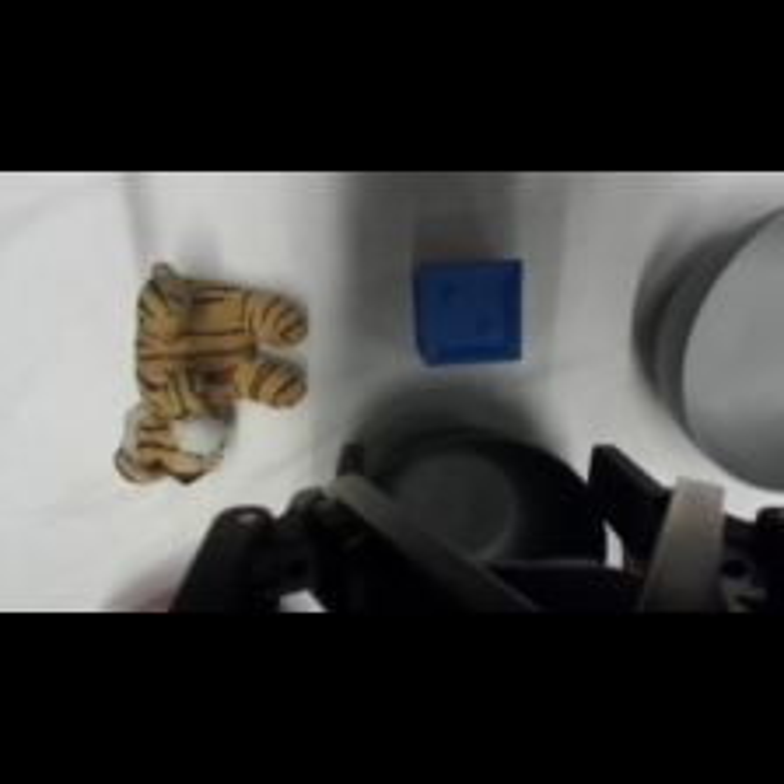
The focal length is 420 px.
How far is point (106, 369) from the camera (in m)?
0.284
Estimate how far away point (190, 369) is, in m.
0.222
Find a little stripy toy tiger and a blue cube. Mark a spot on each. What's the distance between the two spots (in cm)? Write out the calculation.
Little stripy toy tiger: pixel (197, 341), depth ≈ 23.9 cm
Blue cube: pixel (467, 313), depth ≈ 23.5 cm
Offset in the image plane ≈ 15.2 cm
Depth offset = 23.9 − 23.5 = 0.4 cm
Distance = √(offset in the image plane² + depth offset²) = √(15.2² + 0.4²) = 15.2 cm
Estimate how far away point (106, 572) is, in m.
0.326
